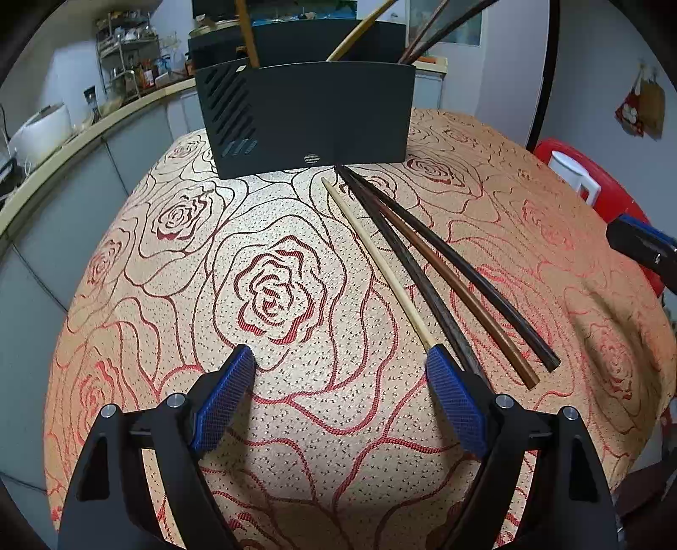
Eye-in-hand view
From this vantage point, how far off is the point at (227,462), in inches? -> 3.5
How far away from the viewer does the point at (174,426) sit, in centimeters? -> 5.7
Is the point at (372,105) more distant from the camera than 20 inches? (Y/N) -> N
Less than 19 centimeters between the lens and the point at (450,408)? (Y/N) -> Y
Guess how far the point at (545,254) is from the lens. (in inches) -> 6.8
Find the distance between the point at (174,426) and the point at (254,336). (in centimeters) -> 7.6
